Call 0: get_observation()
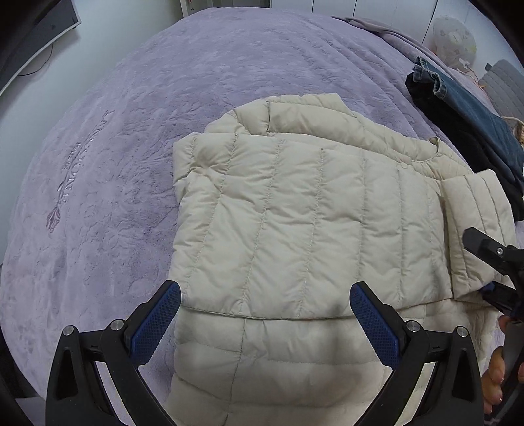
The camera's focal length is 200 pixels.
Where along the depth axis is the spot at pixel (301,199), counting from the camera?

~16.4 cm

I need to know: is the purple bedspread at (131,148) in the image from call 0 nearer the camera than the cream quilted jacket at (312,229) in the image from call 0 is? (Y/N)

N

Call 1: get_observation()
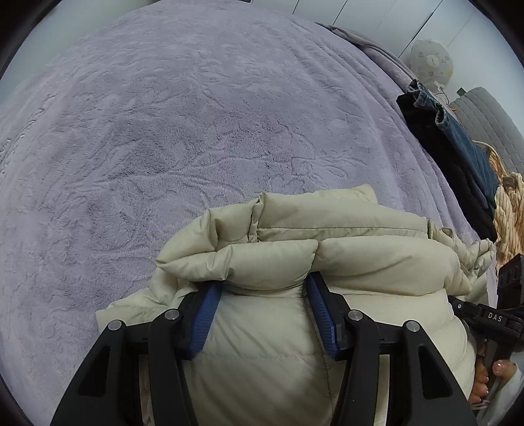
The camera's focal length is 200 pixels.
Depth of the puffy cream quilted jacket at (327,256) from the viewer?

~10.0 cm

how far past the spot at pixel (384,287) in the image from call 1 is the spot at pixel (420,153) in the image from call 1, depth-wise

~16.5 cm

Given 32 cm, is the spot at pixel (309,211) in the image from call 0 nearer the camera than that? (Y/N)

Y

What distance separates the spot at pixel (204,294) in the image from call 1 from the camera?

~8.8 cm

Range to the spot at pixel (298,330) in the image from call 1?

~8.6 cm

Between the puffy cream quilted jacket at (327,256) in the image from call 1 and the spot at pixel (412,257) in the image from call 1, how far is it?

~6.1 cm

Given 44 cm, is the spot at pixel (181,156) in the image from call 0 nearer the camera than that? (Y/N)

Y

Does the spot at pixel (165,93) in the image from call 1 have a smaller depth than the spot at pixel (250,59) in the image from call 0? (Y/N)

Y

